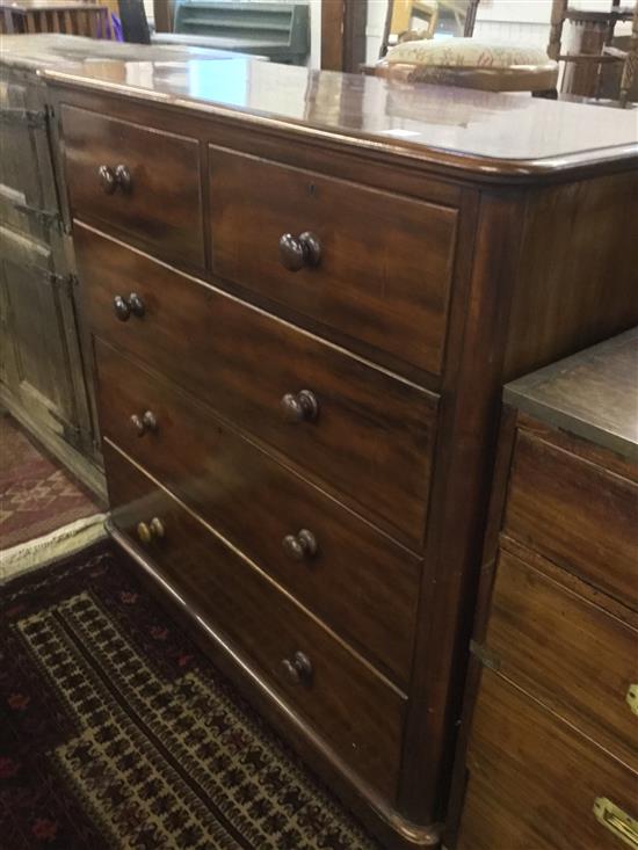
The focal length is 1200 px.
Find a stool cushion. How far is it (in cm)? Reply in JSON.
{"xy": [470, 64], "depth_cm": 308.7}
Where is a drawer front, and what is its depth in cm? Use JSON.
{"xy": [265, 373], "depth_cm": 233.9}
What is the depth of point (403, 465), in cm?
210.4
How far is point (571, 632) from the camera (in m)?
1.993
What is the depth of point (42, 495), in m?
3.666
